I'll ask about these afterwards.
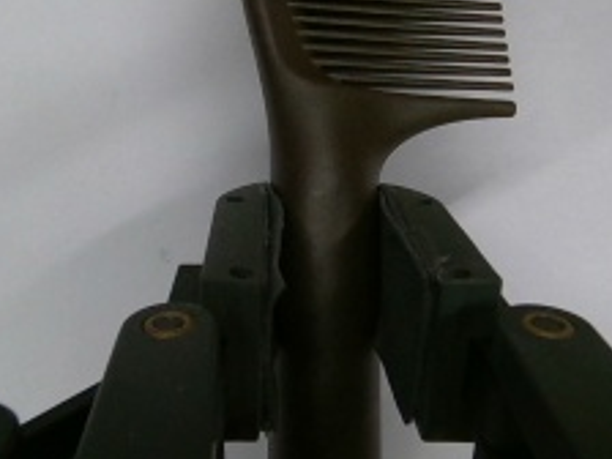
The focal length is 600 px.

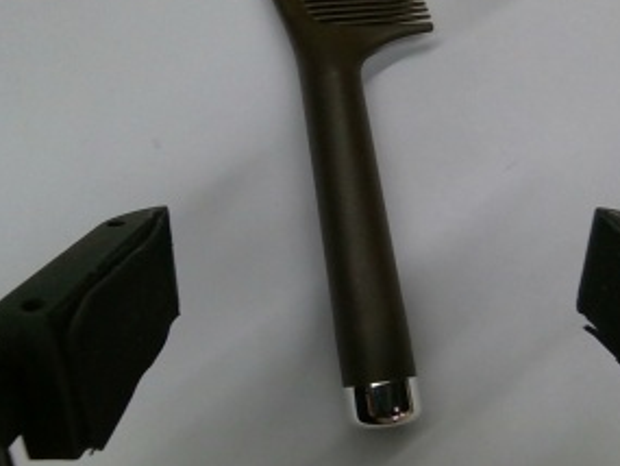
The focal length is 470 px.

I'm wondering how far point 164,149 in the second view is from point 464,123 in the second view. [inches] 3.7 inches
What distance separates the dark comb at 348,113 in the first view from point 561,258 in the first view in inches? 2.6 inches
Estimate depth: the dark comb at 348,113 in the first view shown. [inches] 3.7 inches
